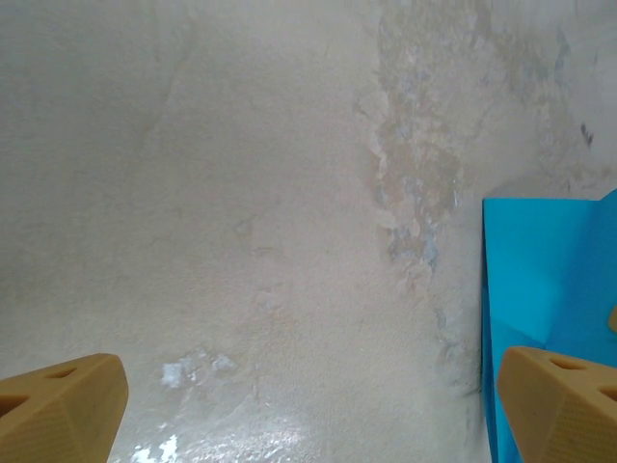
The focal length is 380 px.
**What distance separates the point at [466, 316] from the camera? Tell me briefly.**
In this image, the depth of the point at [466, 316] is roughly 0.250m.

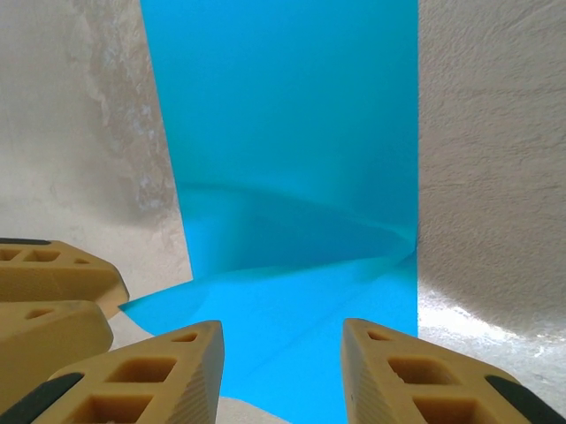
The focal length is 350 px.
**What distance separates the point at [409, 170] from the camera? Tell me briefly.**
In this image, the depth of the point at [409, 170] is roughly 0.097m.

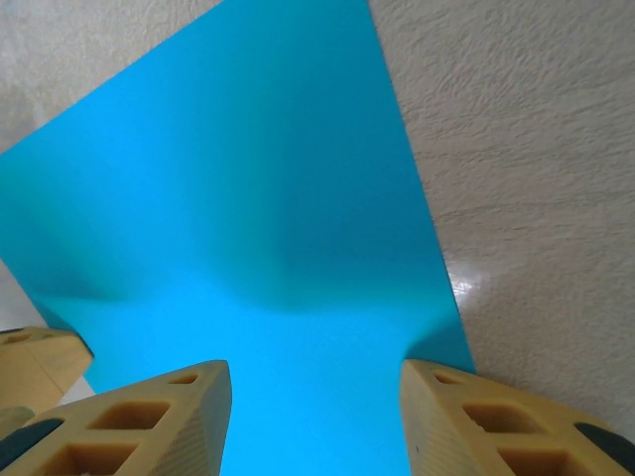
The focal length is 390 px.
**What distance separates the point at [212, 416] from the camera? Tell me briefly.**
In this image, the depth of the point at [212, 416] is roughly 0.079m.

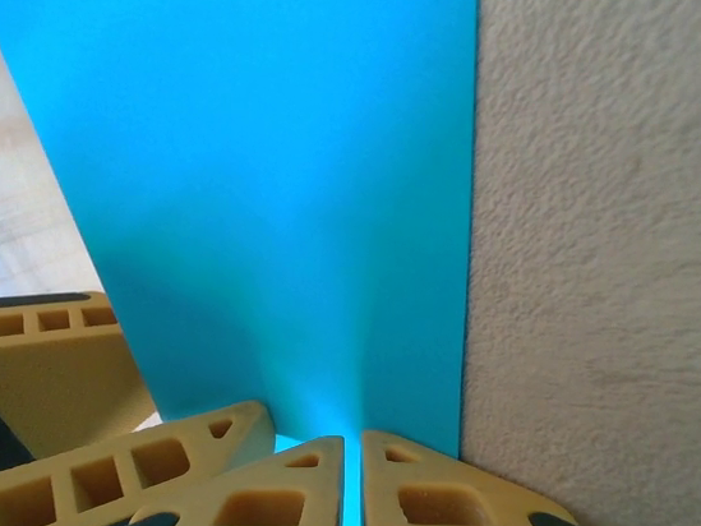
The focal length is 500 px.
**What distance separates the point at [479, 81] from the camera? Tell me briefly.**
In this image, the depth of the point at [479, 81] is roughly 0.050m.

